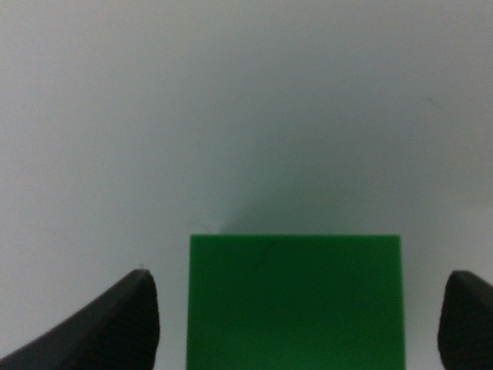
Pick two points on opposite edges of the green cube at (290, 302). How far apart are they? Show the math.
Actual span ≈ 5.6 cm
Endpoints: (188, 302), (403, 302)
Span in pixels = 403 − 188 = 215 px
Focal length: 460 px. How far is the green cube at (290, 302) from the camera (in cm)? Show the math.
Depth = focal length × actual span / span in pixels = 460 × 5.6 / 215 = 12.0 cm
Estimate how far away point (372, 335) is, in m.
0.11
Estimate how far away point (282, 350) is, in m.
0.11
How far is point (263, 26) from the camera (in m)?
0.16
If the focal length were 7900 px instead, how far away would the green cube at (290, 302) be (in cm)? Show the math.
Depth = focal length × actual span / span in pixels = 7900 × 5.6 / 215 = 205.8 cm
